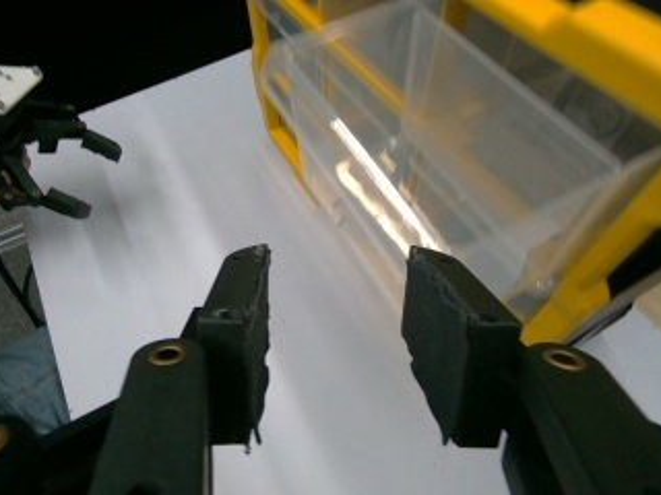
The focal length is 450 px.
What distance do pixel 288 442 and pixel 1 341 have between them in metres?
1.13

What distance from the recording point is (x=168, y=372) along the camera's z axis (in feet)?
0.20

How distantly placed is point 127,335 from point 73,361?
5.5 centimetres

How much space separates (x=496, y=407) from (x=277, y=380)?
1.139 ft

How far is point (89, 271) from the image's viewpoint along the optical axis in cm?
47.1

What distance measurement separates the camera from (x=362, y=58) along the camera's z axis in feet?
0.70

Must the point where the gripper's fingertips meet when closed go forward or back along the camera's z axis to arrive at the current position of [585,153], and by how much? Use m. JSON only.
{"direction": "forward", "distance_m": 0.053}

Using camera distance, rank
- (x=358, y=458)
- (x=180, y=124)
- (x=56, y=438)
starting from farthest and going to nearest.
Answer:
(x=180, y=124) → (x=358, y=458) → (x=56, y=438)

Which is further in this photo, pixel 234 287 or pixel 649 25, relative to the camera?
pixel 649 25

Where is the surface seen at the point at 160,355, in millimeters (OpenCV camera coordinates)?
(-26, 17, 67)

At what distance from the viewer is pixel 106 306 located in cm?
44.8

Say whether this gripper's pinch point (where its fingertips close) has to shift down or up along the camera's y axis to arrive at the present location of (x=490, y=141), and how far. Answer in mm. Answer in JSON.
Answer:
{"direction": "up", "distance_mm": 54}

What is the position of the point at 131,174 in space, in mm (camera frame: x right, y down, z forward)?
(-253, -93, 549)

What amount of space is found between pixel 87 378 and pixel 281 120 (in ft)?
1.16

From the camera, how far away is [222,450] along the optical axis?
372mm

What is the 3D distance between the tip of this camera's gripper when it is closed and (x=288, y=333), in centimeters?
32.7

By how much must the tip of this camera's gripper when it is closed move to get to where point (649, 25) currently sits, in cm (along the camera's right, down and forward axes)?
(10.4, -7.9, 4.2)

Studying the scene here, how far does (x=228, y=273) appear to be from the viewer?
8.8 cm

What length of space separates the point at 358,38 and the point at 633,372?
1.230ft

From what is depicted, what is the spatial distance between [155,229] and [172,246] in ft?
0.11

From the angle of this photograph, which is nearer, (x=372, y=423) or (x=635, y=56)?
(x=635, y=56)

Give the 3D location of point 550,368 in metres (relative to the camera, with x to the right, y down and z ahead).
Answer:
(0.032, 0.018, 0.069)

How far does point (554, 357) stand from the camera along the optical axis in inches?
2.83

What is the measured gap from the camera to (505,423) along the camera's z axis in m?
0.08

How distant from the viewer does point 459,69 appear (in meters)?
0.20

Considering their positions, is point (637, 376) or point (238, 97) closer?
point (637, 376)

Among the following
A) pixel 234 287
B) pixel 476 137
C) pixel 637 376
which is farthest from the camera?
pixel 637 376
